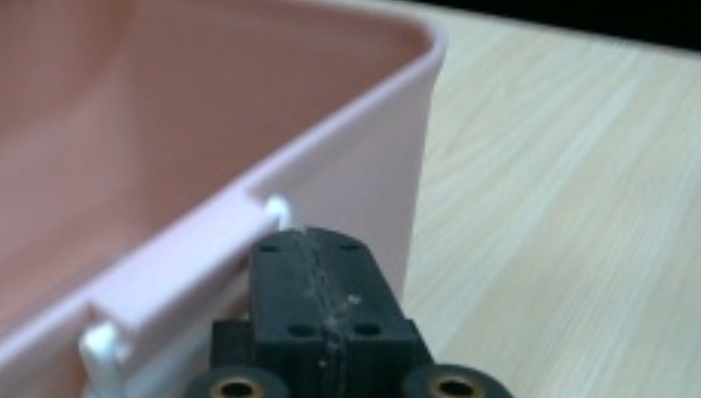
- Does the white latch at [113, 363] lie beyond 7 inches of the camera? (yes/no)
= no
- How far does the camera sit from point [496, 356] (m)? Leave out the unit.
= 0.258
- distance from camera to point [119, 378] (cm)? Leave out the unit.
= 8.4
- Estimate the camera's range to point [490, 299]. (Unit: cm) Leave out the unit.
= 28.5
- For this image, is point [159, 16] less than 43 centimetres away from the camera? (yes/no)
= yes
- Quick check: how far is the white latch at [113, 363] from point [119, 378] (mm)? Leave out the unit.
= 3
